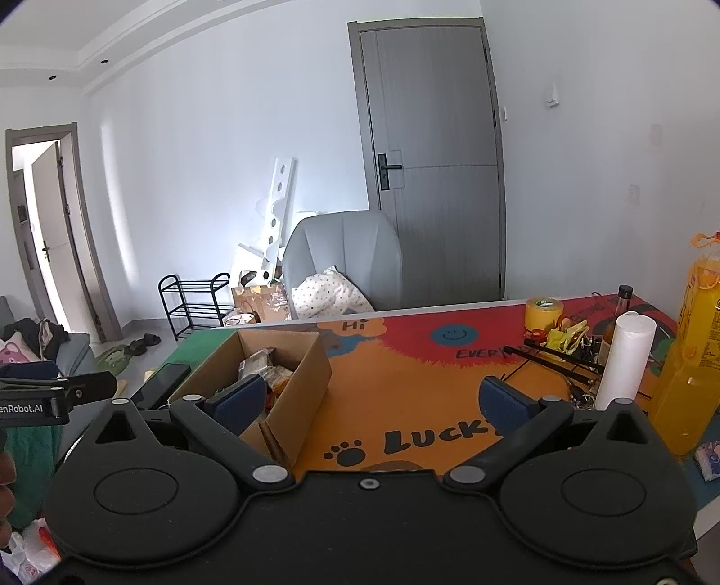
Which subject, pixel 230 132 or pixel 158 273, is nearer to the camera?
pixel 230 132

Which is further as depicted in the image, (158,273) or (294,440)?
(158,273)

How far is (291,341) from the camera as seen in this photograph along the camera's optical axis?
51.9 cm

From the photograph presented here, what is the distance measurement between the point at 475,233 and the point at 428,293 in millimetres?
525

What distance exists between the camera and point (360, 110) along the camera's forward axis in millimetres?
1859

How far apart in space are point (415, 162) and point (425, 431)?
1.864m

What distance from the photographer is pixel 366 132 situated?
1913mm

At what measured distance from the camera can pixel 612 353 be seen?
344mm

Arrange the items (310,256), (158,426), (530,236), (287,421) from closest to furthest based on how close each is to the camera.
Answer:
(158,426)
(287,421)
(310,256)
(530,236)

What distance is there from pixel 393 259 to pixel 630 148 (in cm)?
90.1

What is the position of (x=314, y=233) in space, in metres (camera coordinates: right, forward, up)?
(-0.218, 1.312, 0.253)

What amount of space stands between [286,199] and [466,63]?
146.4 cm

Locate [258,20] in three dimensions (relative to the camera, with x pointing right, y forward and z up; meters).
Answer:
(-0.760, 1.630, 1.900)

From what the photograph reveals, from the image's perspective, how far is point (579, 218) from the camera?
3.472 ft

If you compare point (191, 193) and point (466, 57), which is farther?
point (191, 193)

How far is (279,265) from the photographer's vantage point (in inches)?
84.85

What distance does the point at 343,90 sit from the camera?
5.985 feet

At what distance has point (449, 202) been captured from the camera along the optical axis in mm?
2045

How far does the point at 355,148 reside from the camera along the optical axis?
196.6cm

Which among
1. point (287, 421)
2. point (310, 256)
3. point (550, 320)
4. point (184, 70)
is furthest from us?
point (184, 70)

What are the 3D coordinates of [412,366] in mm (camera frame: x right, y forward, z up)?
(75, 573, -119)

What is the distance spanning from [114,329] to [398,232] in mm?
2617

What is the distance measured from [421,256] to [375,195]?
501 millimetres
